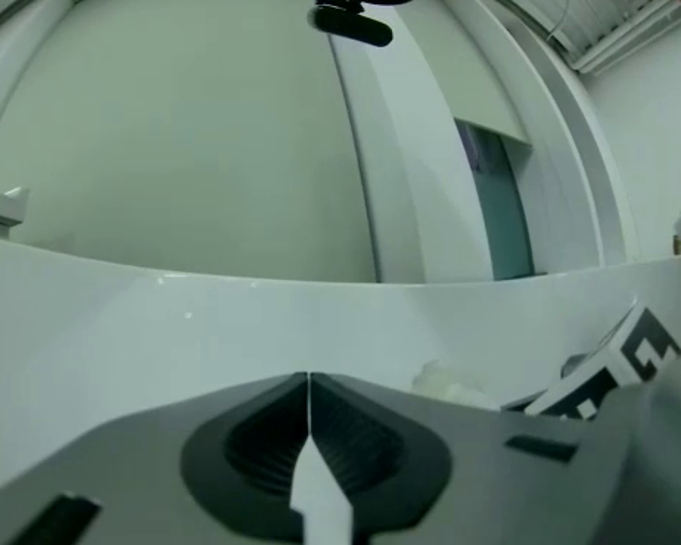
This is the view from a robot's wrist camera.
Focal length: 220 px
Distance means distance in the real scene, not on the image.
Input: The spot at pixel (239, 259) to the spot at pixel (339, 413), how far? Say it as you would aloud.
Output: forty-six centimetres
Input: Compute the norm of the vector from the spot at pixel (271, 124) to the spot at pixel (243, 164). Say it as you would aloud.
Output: fifteen centimetres
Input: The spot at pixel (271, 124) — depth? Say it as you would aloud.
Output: fifty-two centimetres
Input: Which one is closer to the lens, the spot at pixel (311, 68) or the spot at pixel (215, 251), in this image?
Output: the spot at pixel (215, 251)
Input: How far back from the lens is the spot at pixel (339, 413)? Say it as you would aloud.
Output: eight centimetres
